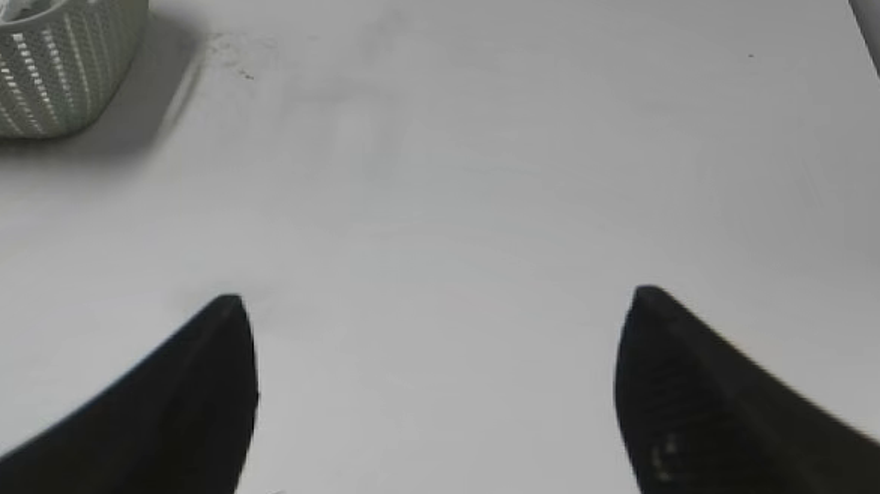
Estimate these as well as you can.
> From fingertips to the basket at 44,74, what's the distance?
The gap is 30.9 centimeters.
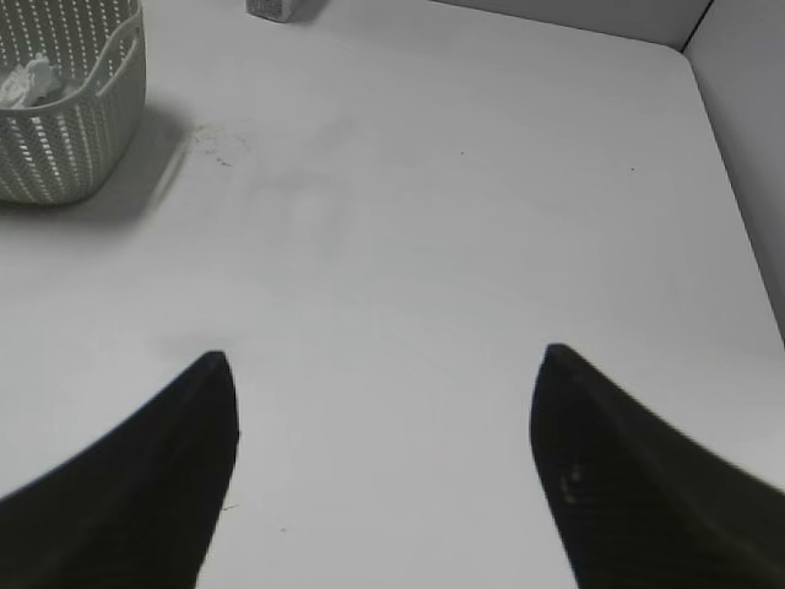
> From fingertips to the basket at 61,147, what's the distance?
The gap is 30.8 centimeters.
